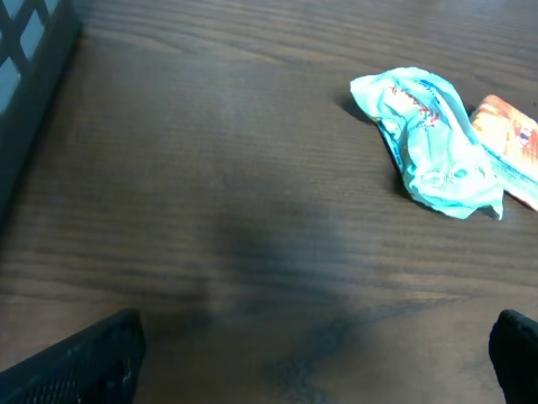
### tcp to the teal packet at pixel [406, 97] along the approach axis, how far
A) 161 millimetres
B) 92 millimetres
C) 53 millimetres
A

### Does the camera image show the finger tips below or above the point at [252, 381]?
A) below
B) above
B

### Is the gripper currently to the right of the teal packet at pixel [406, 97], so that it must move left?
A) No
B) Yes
A

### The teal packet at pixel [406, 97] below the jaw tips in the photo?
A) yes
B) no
B

